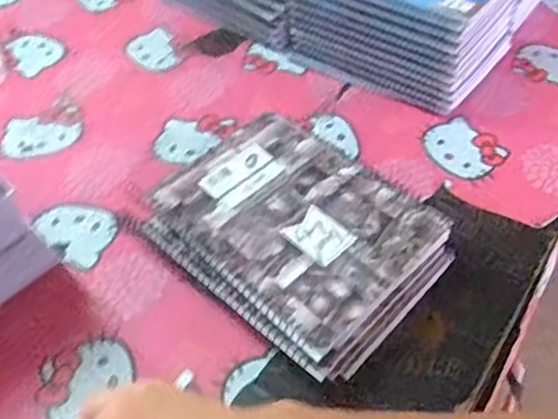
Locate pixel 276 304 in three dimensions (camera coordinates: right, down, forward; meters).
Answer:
(-0.002, 0.068, 0.487)

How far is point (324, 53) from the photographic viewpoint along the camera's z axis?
2.399ft

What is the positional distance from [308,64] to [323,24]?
6.0 centimetres

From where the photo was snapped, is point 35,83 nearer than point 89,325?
No

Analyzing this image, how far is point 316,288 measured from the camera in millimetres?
490

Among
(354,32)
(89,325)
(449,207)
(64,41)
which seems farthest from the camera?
(64,41)

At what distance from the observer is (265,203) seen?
0.547m

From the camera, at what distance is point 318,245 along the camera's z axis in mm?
515

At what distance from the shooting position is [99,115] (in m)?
0.717

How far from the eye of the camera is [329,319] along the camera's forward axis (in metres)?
0.475

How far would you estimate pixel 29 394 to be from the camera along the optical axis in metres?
0.516

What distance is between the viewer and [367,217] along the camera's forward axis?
1.749 ft

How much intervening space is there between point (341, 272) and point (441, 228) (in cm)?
9.1

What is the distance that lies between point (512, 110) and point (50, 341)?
502 millimetres

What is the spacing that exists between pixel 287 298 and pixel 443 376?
0.145 m

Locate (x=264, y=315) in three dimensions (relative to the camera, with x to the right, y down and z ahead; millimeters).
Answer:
(-10, 76, 488)

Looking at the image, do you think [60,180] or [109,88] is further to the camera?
[109,88]

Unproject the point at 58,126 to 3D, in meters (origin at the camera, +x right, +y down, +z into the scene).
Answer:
(-0.229, -0.088, 0.708)

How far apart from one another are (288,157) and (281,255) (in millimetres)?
106

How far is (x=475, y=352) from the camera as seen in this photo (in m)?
0.536

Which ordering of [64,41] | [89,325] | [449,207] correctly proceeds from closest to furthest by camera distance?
[89,325]
[449,207]
[64,41]

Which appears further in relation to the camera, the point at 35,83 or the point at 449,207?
the point at 35,83

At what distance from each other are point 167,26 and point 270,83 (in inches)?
6.86
